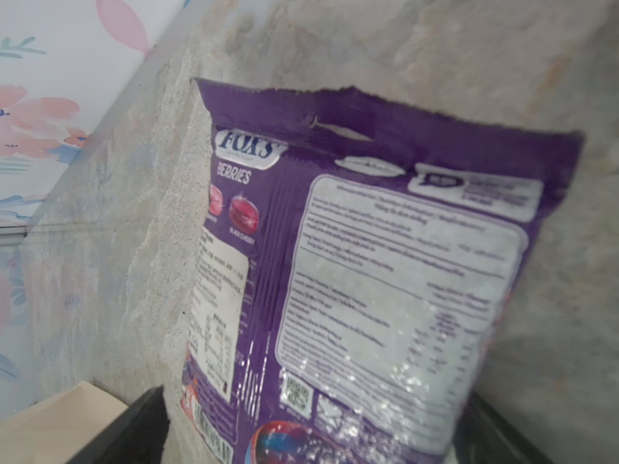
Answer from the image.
[request] The purple snack packet near (369, 262) is less than 5 cm from camera, true?
[reply] No
[request] In terms of depth, which comes first from the camera: the spot at (126, 156) or the tabletop near (610, 94)?
[reply] The tabletop near (610, 94)
[request] Tell me the distance from the viewpoint to the spot at (334, 197). (in cm)
[reply] 9 cm
[request] Any idea how far the purple snack packet near (369, 262) is from the tabletop near (610, 94)? (in cm)
[reply] 7 cm
[request] Range to the spot at (254, 8)? (in cm)
[reply] 14 cm
[request] Please report the distance between the lens and the spot at (524, 90). (in cm)
[reply] 8 cm
